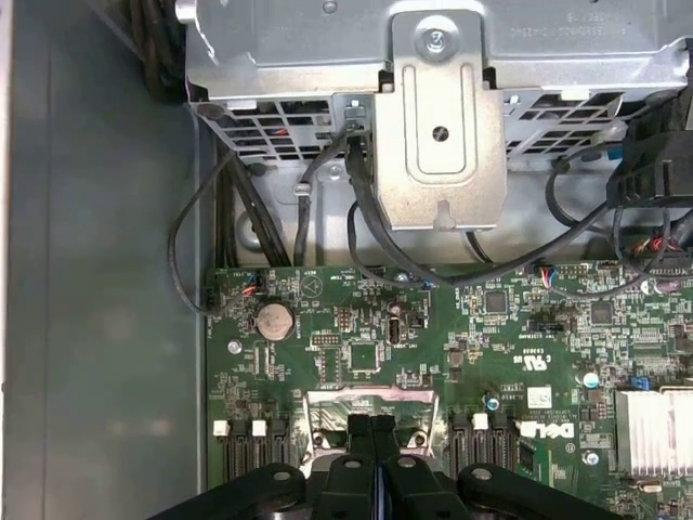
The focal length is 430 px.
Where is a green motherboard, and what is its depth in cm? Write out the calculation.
Pixel: (504, 373)
Endpoints: (207, 365), (616, 396)
Span in pixels = sqrt((616 - 207)**2 + (396 - 365)**2) = 410 px
Physical span ~ 22.7 cm
Depth = focal length * physical span / span in pixels = 430 * 22.7 / 410 = 23.8 cm
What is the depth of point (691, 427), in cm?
22.3
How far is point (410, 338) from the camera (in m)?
0.238
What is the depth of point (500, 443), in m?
0.229
